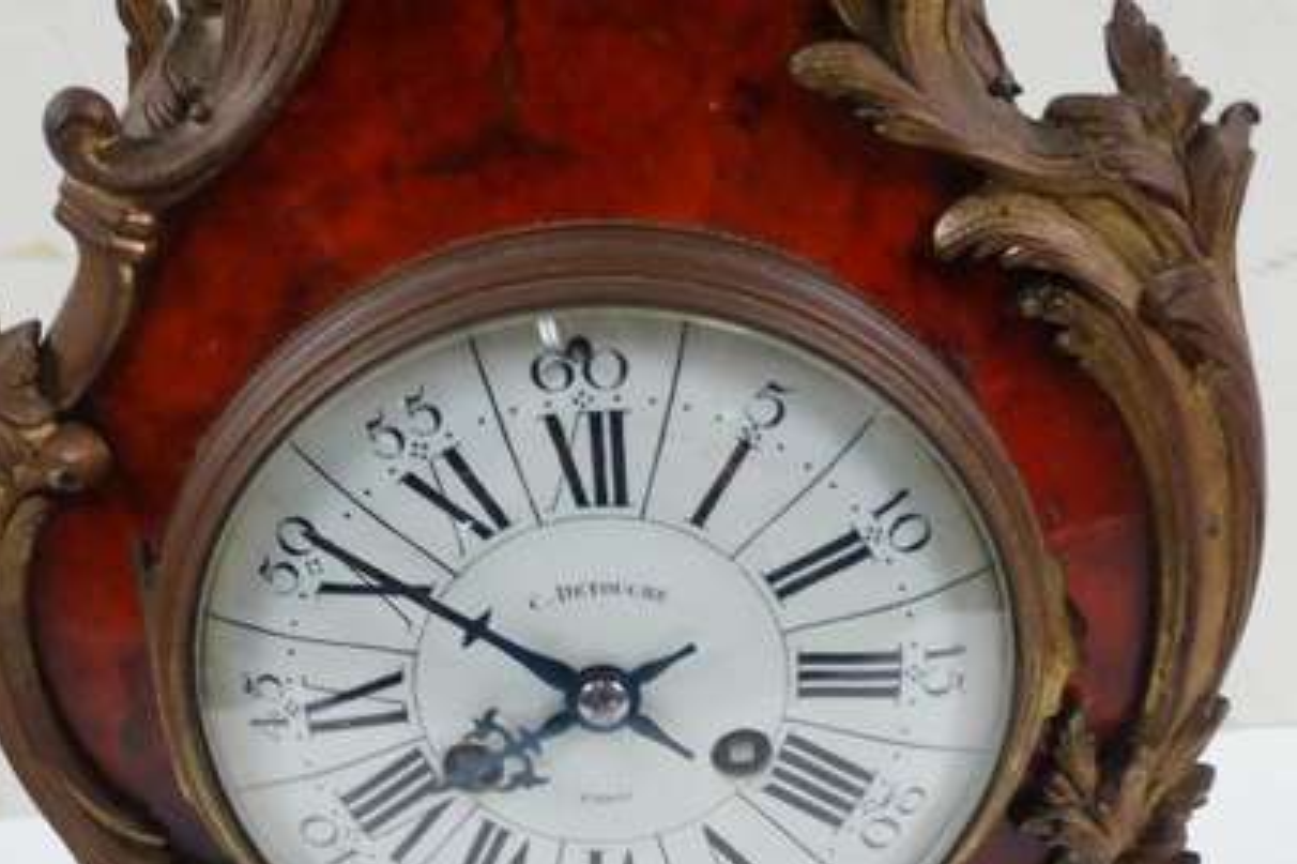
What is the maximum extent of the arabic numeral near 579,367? 1.6 centimetres
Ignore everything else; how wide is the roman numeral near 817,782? 1.0 centimetres
